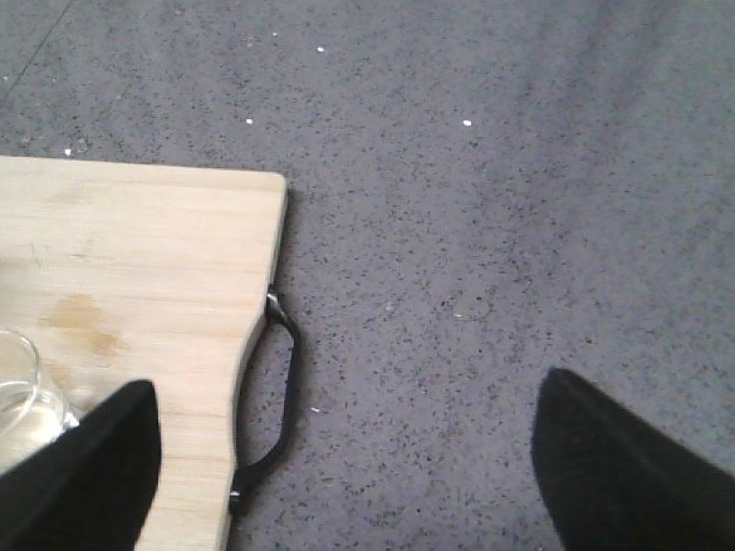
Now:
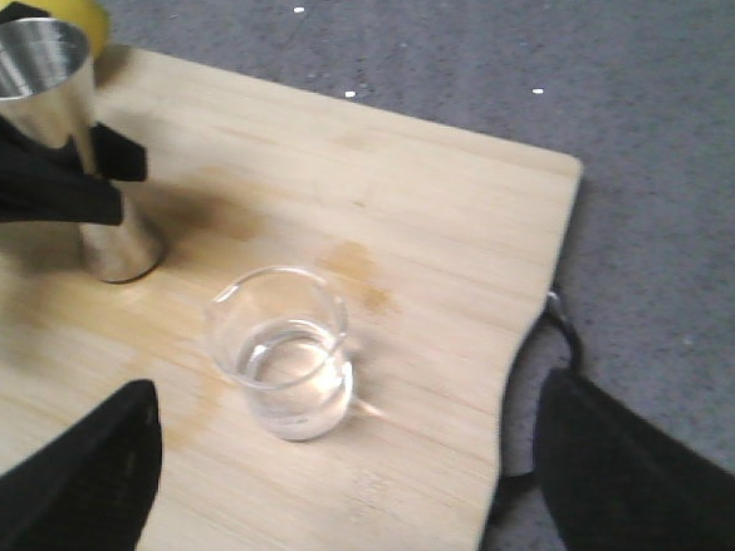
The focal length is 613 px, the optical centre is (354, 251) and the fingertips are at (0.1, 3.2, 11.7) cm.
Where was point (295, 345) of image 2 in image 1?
[15, 409]
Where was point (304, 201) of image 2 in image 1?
[22, 265]
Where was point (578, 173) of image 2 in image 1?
[284, 186]
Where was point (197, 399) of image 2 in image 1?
out of view
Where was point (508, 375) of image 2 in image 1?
[238, 378]
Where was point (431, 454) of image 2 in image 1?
[171, 470]
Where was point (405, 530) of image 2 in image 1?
[151, 547]
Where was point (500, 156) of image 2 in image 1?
[215, 184]
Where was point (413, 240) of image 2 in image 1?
[138, 278]
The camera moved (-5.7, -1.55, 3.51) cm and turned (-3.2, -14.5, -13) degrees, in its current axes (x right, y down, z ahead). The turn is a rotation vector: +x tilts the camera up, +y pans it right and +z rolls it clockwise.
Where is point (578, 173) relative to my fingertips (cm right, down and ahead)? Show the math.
Match in image 1: (284, 186)
Lens distortion: small
With the camera's turn undone = (284, 186) rotated by (3.2, 14.5, 13) degrees = (459, 154)
Parallax in x = 459 - 578 = -119 px
Pixels from centre = 459 - 354 = 105 px
Depth = (focal length * move right - pixels from centre * move ahead) / parallax = (613 * (-5.7) - 105 * 3.51) / (-119) = (-3494.1 - 368.55) / (-119) = -3862.65 / (-119) = 32.5 cm
Right of the camera = (x - centre x) * depth / focal length = (578 - 354) * 32.5 / 613 = 11.9 cm
Down from the camera = (y - centre y) * depth / focal length = (173 - 251) * 32.5 / 613 = -4.1 cm
Offset = (right, down, depth) - fingertips = (11.9, -4.1, 32.5) - (0.1, 3.2, 11.7) = (11.8, -7.3, 20.8) cm
Between the fingers? no
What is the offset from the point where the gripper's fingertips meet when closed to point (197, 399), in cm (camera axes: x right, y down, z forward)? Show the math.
Match in image 1: out of view, so can't triangulate
Estimated depth: about 26.3 cm
Right of the camera = (x - centre x) * depth / focal length = (197 - 354) * 26.3 / 613 = -6.7 cm
Down from the camera = (y - centre y) * depth / focal length = (399 - 251) * 26.3 / 613 = 6.3 cm
Offset = (right, down, depth) - fingertips = (-6.7, 6.3, 26.3) - (0.1, 3.2, 11.7) = (-6.8, 3.1, 14.6) cm
Between the fingers? no
